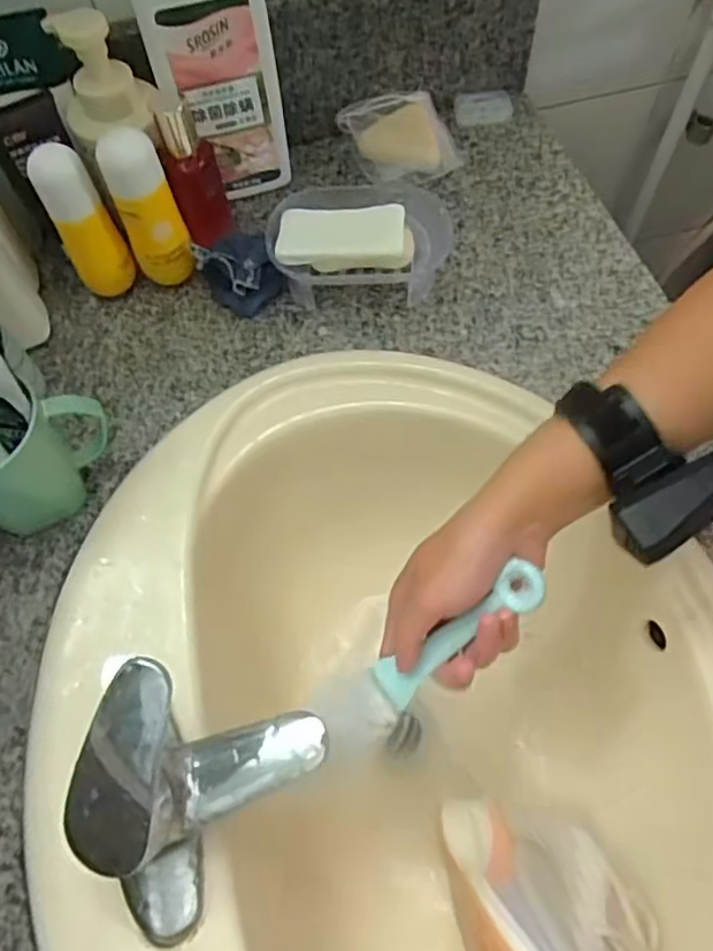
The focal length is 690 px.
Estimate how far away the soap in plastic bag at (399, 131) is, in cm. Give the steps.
Edge pixels: (383, 95), (428, 180)
Physical size: about 9.7 cm
Size in pixels = sqrt((428 - 383)^2 + (180 - 95)^2) = 96 px
Depth = focal length * physical size / size in pixels = 690 * 9.7 / 96 = 69.7 cm
